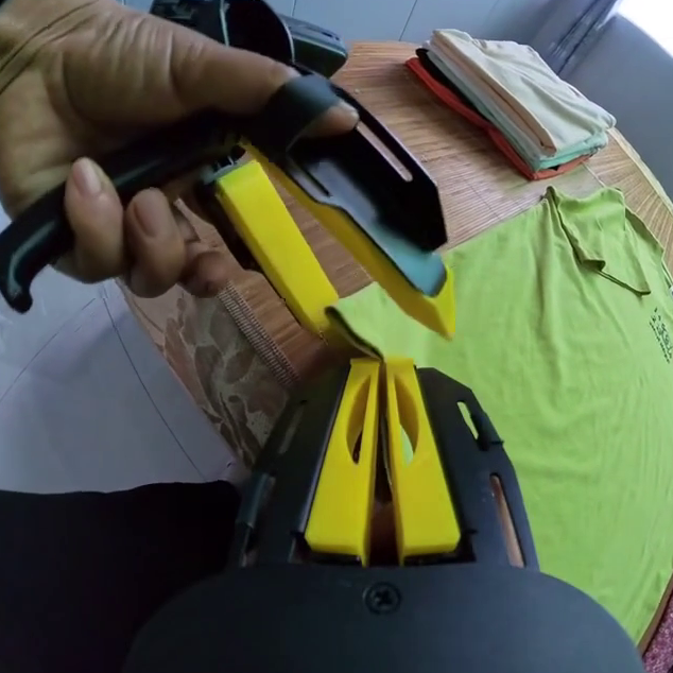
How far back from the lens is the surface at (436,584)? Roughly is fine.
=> Around 4 centimetres.
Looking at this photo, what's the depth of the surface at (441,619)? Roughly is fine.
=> Around 3 centimetres.
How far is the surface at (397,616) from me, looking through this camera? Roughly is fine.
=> Around 3 centimetres.
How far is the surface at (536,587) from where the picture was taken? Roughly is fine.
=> Around 3 centimetres.
